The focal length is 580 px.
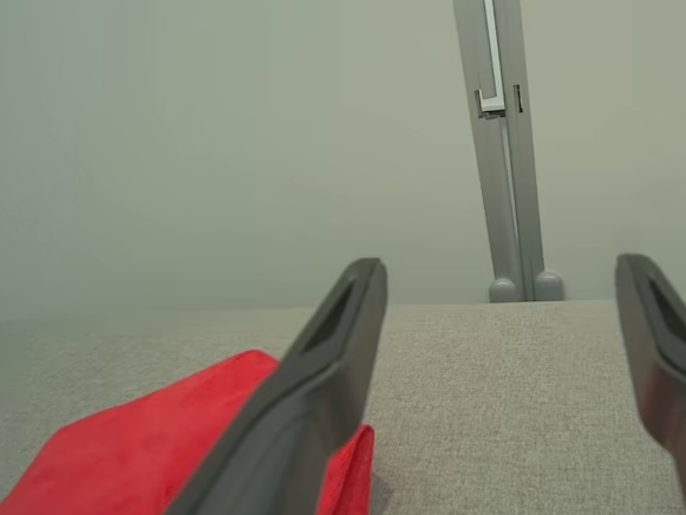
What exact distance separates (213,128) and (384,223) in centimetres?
24.8

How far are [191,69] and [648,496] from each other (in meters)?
0.695

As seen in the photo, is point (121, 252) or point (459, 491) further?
point (121, 252)

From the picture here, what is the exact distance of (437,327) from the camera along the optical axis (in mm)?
443

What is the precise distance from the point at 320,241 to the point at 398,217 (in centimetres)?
11.6

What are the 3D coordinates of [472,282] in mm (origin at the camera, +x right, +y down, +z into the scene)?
(174, 35, 769)

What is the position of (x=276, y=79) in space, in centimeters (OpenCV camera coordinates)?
(-7.8, -21.7, 73.2)

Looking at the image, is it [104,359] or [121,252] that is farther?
[121,252]

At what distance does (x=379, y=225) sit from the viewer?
0.774 meters

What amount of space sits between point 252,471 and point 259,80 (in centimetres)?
71.4

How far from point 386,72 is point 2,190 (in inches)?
23.31

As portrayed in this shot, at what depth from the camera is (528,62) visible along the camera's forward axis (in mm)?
607

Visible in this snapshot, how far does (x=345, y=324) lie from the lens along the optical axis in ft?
0.308

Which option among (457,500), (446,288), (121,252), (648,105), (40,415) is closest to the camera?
(457,500)

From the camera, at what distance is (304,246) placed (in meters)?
0.823

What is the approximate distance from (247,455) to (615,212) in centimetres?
66.0

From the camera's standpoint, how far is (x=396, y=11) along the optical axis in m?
0.648

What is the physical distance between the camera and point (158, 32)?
75.4cm

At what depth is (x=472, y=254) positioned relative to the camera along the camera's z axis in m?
0.751

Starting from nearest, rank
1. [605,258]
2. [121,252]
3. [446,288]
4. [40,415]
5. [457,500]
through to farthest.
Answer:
[457,500]
[40,415]
[605,258]
[446,288]
[121,252]

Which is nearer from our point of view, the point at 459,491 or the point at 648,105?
the point at 459,491

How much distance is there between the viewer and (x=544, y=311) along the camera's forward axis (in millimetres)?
437

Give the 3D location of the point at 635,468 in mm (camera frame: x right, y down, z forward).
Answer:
(143, 106, 268)
